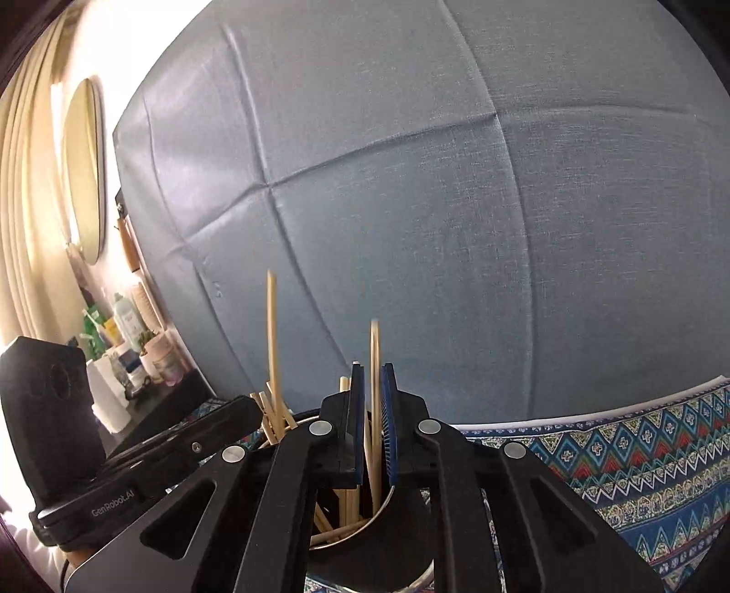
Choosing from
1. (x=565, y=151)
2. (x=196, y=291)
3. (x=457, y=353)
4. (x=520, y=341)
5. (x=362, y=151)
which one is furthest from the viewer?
(x=196, y=291)

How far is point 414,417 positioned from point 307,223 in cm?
20.5

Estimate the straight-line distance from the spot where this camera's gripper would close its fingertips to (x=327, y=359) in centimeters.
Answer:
19.7

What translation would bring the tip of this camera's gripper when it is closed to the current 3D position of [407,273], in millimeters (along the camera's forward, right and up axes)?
(101, 35, 62)

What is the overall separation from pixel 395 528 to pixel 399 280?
186 mm

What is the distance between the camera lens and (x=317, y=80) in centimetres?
17.8

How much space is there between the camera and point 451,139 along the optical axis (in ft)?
0.55

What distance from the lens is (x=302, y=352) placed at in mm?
331

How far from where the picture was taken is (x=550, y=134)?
0.14 meters

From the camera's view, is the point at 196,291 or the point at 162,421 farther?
the point at 162,421

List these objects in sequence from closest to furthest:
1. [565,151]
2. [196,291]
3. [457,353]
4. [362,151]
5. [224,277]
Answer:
[565,151]
[362,151]
[457,353]
[224,277]
[196,291]

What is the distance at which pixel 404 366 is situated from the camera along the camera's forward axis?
11.10 inches

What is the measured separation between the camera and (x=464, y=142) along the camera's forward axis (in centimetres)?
16.5

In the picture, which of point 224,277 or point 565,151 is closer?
point 565,151

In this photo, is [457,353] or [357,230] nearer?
[357,230]

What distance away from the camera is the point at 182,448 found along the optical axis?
98 millimetres

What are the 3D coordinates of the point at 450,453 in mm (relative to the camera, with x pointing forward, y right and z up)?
(63, 23, -39)

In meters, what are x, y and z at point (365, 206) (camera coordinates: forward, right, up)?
(0.216, 0.001, 0.078)

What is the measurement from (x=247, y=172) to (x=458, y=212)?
20.4 centimetres

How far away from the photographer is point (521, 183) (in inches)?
6.39

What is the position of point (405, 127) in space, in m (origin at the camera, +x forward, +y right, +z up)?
(0.175, 0.030, 0.129)

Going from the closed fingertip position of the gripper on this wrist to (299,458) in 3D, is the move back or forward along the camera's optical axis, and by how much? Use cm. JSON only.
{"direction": "back", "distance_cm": 6.7}

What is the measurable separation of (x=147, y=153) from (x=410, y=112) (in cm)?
40.0

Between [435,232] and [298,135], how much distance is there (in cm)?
14.4

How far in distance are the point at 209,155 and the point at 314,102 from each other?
0.15 meters

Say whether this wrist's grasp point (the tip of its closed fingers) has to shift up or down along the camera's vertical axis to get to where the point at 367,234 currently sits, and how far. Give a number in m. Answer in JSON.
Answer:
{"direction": "up", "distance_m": 0.094}

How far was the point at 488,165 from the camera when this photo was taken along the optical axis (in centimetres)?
16.6
